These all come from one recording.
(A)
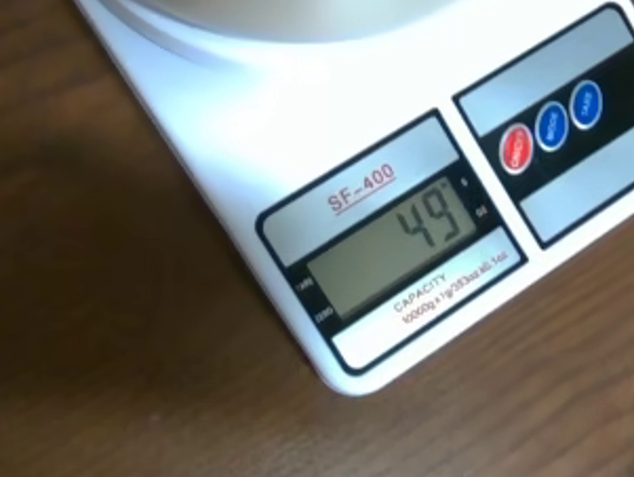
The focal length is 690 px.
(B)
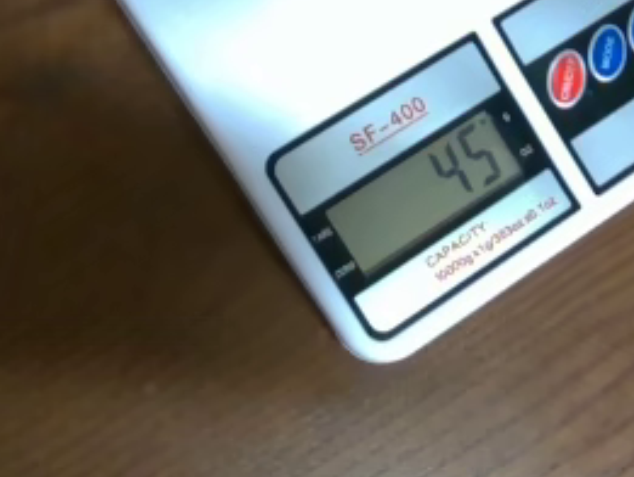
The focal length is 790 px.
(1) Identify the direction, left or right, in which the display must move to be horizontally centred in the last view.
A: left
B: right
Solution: A
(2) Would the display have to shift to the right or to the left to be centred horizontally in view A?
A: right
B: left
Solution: B
